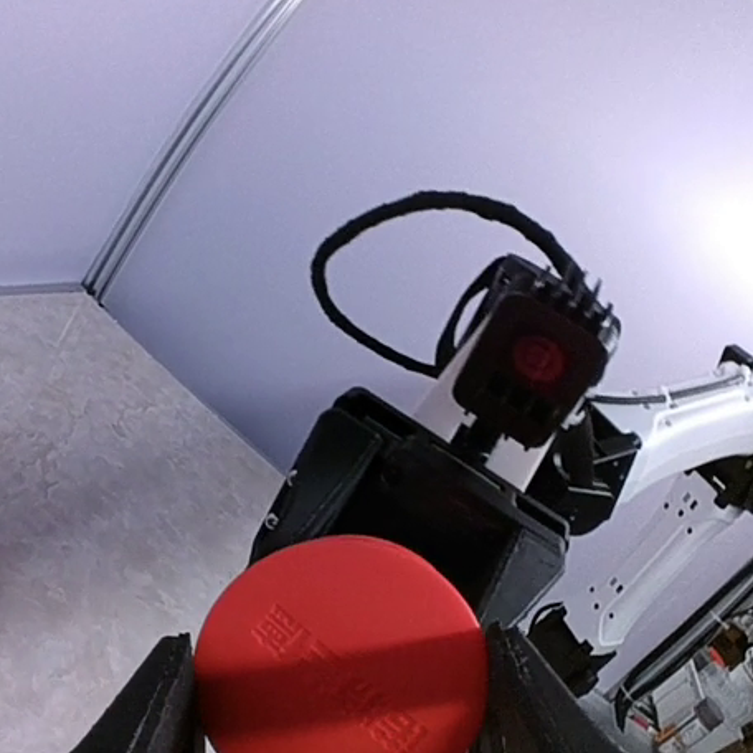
the depth at the round red cap at <342, 654>? (Unit: centimetres) Reply in plain English. The range from the camera to the round red cap at <342, 654> is 8.2 centimetres.
In this wrist-cam shot, should you move up or down to point straight at the round red cap at <342, 654>? Reply in plain English. In the camera picture, the vertical way to aim at the round red cap at <342, 654> is up.
